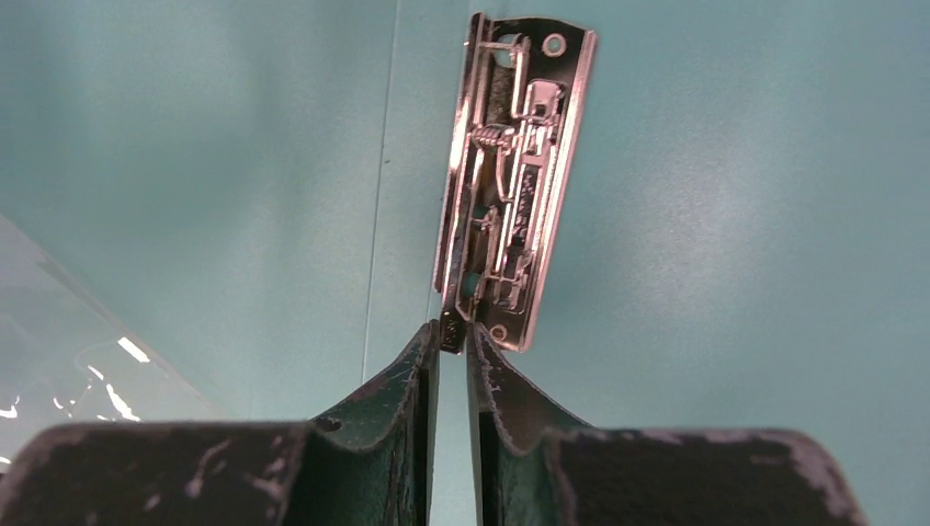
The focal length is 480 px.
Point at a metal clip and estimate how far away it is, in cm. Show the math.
Pixel: (528, 54)
Opposite edges: (448, 175), (561, 198)
Span in pixels = √((561 - 448)² + (198 - 175)²) = 115 px
Actual span ≈ 3.4 cm
Depth = focal length × actual span / span in pixels = 480 × 3.4 / 115 = 14.2 cm
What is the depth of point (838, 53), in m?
0.125
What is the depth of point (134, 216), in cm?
16.1
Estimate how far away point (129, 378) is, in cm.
18.3
